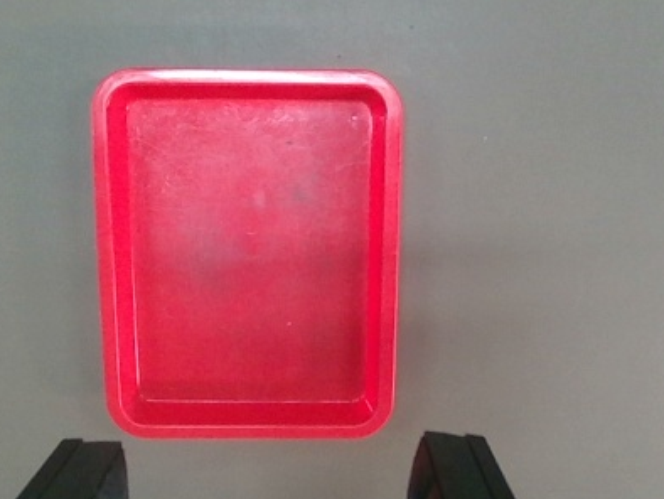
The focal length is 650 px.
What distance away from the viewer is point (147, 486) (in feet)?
2.113

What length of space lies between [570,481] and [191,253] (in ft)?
1.439

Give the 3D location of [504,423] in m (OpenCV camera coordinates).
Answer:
(0.169, 0.171, 0.645)

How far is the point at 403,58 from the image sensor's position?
22.61 inches

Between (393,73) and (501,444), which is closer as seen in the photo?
(393,73)

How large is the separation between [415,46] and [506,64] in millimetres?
83

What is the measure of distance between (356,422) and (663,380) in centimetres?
30.4

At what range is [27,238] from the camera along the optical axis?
593 mm

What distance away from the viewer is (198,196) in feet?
1.931

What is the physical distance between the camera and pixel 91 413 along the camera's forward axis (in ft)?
2.060

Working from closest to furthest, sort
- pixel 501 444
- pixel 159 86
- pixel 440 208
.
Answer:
pixel 159 86, pixel 440 208, pixel 501 444

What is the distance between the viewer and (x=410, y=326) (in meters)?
0.622

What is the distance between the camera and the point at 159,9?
0.559 meters

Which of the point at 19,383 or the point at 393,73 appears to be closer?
the point at 393,73

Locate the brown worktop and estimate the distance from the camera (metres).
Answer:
(614, 174), 0.601 metres

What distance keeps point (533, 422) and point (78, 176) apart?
492 millimetres

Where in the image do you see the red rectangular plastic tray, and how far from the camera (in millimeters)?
(248, 88), 559 millimeters

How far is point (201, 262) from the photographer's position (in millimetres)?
601

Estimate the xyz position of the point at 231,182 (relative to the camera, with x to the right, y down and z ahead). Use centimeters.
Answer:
(-9.1, -6.0, 58.8)
